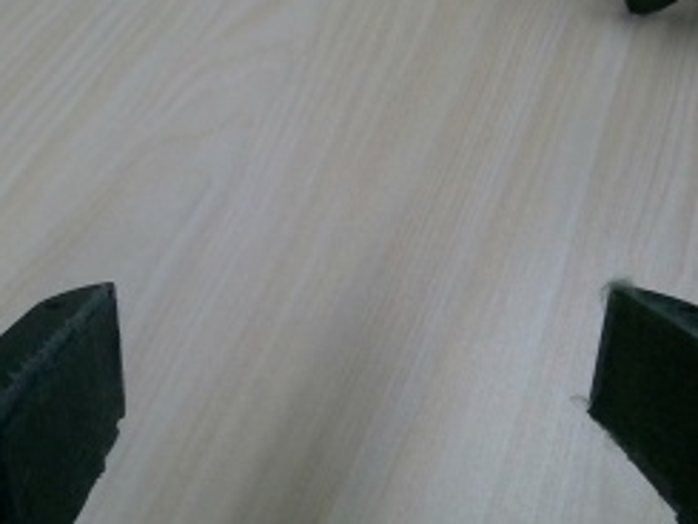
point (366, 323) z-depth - 0.201 m
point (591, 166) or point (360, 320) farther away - point (591, 166)
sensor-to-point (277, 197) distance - 0.217 m
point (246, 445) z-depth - 0.179 m
